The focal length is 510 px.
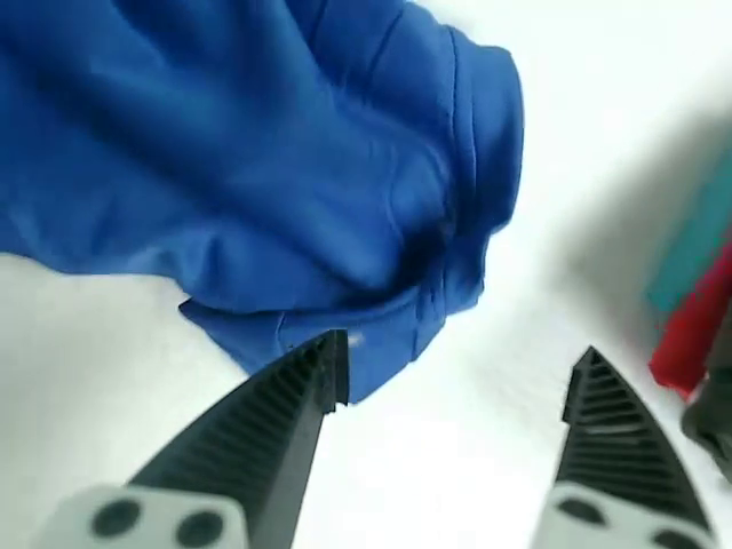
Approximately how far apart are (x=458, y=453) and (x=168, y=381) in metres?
0.12

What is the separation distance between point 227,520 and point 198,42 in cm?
16.5

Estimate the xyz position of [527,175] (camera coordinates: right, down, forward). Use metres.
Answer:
(0.062, -0.041, 0.212)

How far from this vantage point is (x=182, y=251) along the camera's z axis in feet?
0.64

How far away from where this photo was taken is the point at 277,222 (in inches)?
7.72

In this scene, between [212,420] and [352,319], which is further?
[352,319]

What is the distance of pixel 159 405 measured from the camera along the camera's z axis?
209 mm

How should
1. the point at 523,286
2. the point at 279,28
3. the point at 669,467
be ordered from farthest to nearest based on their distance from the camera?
the point at 523,286 → the point at 279,28 → the point at 669,467

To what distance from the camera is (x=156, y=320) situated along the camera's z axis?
0.20 m

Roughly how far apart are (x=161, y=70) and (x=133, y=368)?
4.48 inches

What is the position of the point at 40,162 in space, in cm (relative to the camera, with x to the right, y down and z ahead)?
(-12.1, -4.0, 18.6)

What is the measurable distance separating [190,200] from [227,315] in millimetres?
46

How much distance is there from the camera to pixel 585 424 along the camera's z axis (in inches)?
3.84

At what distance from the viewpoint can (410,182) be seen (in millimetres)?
205

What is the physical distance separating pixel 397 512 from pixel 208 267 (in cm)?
13.3

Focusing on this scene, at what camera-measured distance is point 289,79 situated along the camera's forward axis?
0.19 metres

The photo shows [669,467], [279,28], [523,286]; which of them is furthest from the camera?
[523,286]

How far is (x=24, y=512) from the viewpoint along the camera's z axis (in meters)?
0.21

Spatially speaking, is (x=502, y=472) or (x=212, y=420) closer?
(x=212, y=420)

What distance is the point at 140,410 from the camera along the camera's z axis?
0.21 m

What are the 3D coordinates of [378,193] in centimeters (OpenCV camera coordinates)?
(0.1, -3.2, 20.3)

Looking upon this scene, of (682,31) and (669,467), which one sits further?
(682,31)

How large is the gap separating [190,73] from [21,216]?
79 millimetres
